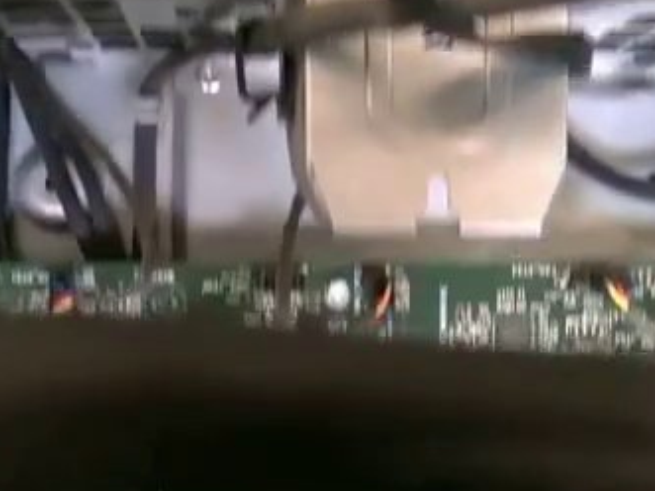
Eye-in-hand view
- Could you estimate how far point (309, 240) is from the camera (mm)? Return JSON.
- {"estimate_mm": 234}
- Judge whether point (398, 119) lies more than 60 millimeters away from the camera. Return JSON.
- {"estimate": true}
- How far is point (159, 98) from where the picture was taken (mm)? Return JSON.
- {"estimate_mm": 233}
- What's the distance to point (450, 137) from the camera position (mm)? Return JSON.
- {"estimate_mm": 148}
- does the camera sit more than 300 millimeters from point (24, 66)
Return JSON.
- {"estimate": false}
